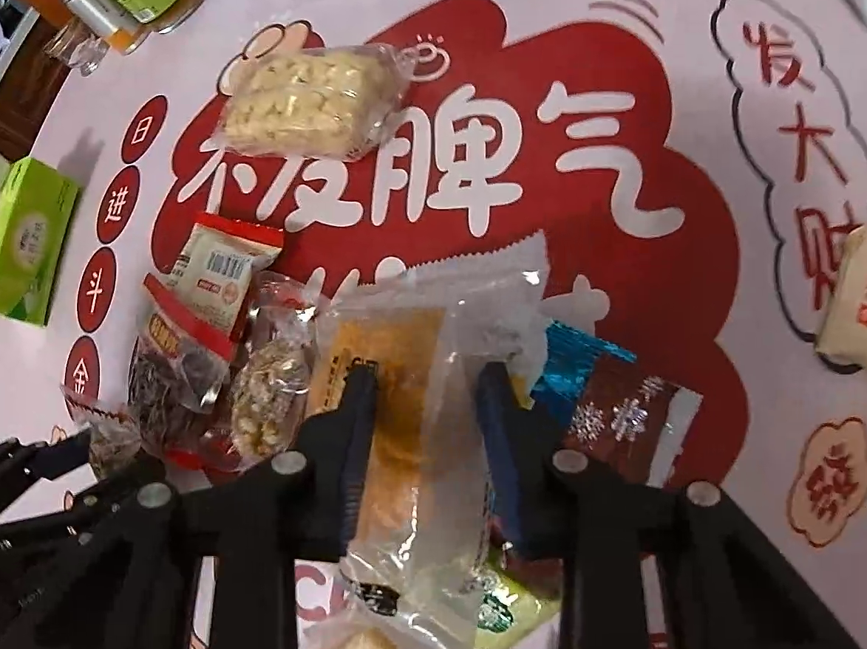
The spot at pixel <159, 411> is 1 inch above the table.
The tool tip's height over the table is 2 inches.
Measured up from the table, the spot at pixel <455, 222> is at 0 inches.
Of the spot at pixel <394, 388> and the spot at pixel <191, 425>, the spot at pixel <191, 425> is lower.
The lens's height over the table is 7 inches.
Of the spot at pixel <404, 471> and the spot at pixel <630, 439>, the spot at pixel <404, 471> is higher.
